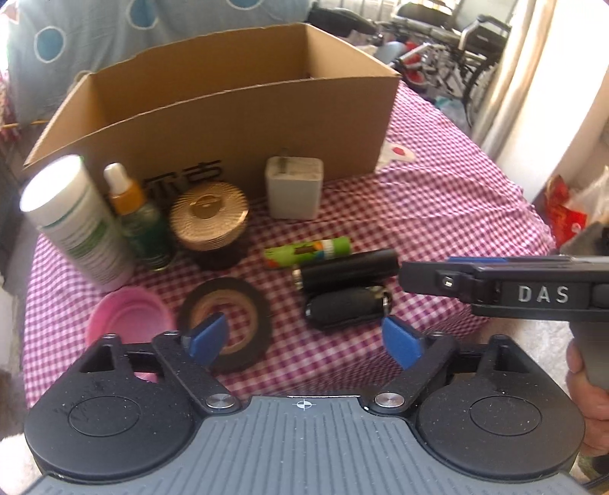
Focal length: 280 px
the spot at pixel [235, 35] minus the spot at pixel [70, 176] depth	15.2 centimetres
range the spot at pixel [134, 106] to the spot at pixel [366, 45]	151.6 centimetres
camera-to-spot at pixel [366, 45] distance	128.6 centimetres
the spot at pixel [235, 35] ↔ the spot at pixel [252, 380] distance	36.9 centimetres
Euclidean the spot at pixel [132, 227]–the spot at pixel [70, 176]	5.6 centimetres
the spot at pixel [132, 227] depth value	16.3 centimetres
lens-to-spot at pixel [487, 95] distance	90.1 centimetres
distance from camera to the spot at pixel [252, 380]	16.5 centimetres
